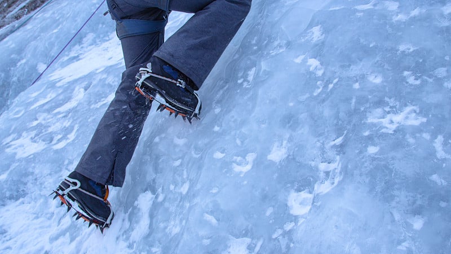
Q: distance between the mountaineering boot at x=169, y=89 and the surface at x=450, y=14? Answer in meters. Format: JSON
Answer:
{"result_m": 1.04}
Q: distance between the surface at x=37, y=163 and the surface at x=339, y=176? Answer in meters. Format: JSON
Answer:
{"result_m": 1.56}
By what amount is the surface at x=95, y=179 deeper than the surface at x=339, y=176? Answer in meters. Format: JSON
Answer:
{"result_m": 0.28}
